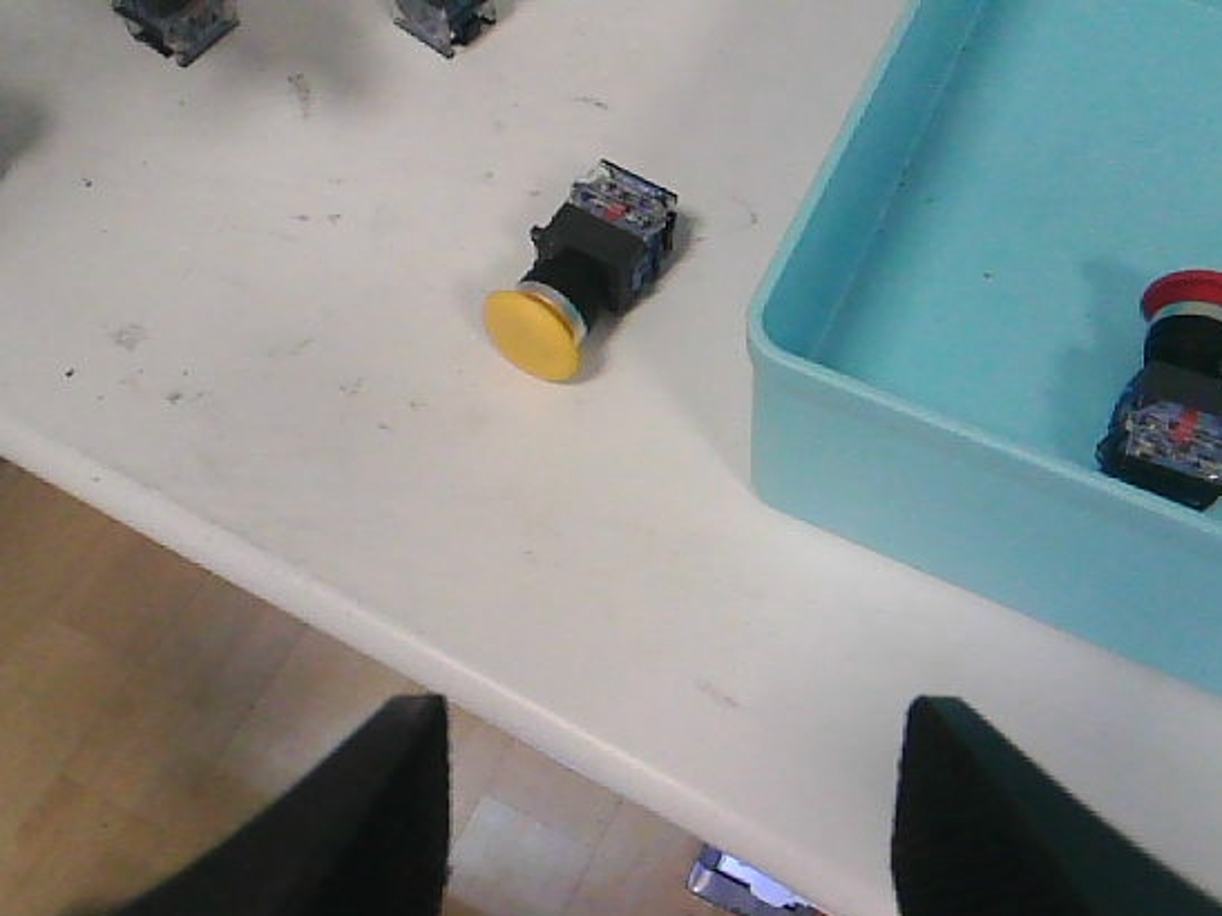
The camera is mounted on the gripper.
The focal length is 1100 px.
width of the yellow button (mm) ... 39
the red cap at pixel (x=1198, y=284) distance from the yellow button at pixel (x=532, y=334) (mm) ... 225
